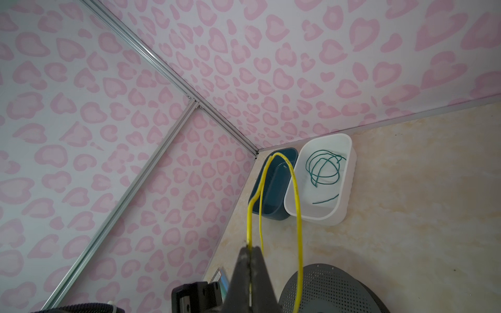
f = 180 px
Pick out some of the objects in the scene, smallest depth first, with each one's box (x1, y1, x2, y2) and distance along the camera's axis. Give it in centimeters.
1. gray perforated basket: [279, 264, 389, 313]; 31.9 cm
2. white plastic bin: [284, 134, 356, 225]; 48.0 cm
3. green cable: [305, 149, 346, 204]; 57.9 cm
4. dark blue plastic bin: [249, 148, 298, 220]; 69.2 cm

